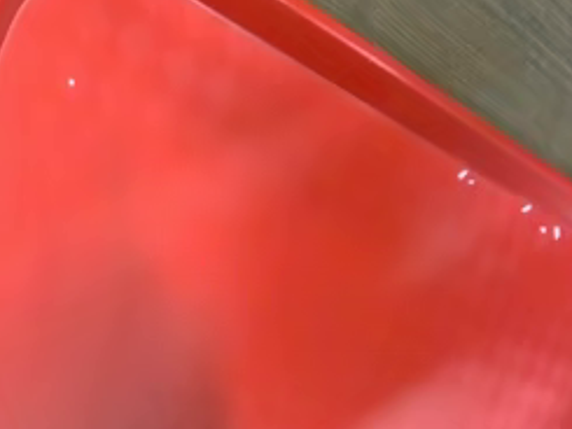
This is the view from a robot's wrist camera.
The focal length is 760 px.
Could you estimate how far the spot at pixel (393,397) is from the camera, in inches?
13.5 inches
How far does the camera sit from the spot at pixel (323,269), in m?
0.302 metres
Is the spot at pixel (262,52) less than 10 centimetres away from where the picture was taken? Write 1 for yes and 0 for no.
0
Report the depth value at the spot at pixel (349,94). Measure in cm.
29.2 centimetres
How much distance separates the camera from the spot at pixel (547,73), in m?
0.368 metres
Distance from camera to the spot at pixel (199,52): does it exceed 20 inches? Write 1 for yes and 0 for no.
0
